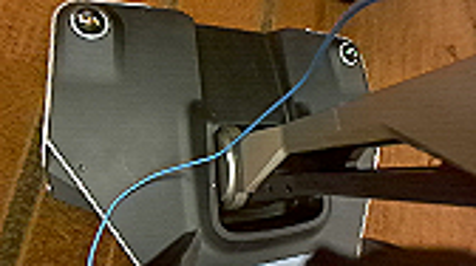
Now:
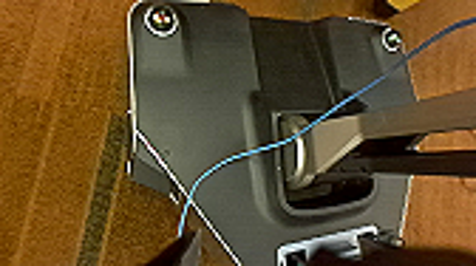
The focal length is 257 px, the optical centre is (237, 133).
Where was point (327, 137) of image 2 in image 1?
[254, 150]
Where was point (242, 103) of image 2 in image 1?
[179, 113]
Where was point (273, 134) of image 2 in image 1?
[207, 147]
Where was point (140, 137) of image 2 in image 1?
[52, 149]
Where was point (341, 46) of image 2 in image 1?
[296, 58]
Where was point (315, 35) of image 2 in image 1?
[271, 46]
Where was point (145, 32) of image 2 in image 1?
[71, 34]
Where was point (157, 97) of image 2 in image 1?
[77, 104]
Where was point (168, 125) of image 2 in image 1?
[88, 136]
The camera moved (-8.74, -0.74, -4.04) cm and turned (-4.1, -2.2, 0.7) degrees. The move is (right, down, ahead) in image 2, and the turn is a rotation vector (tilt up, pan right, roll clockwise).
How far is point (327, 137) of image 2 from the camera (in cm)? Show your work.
Match in image 1: (254, 150)
Lens distortion: small
Corrected for the turn = (254, 150) rotated by (4.1, 2.2, -0.7) degrees = (264, 131)
Shift in x = 264 − 327 = -63 px
Pixels from centre = 264 − 237 = 27 px
Depth = (focal length × move right − pixels from centre × move ahead) ÷ shift = (257 × (-8.74) − 27 × (-4.04)) ÷ (-63) = (-2246.18 − (-109.08)) ÷ (-63) = -2137.1 ÷ (-63) = 33.9 cm
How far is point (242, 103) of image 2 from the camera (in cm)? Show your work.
Match in image 1: (179, 113)
Lens distortion: small
Corrected for the turn = (179, 113) rotated by (4.1, 2.2, -0.7) degrees = (189, 95)
Shift in x = 189 − 242 = -53 px
Pixels from centre = 189 − 237 = -48 px
Depth = (focal length × move right − pixels from centre × move ahead) ÷ shift = (257 × (-8.74) − (-48) × (-4.04)) ÷ (-53) = (-2246.18 − 193.92) ÷ (-53) = -2440.1 ÷ (-53) = 46.0 cm
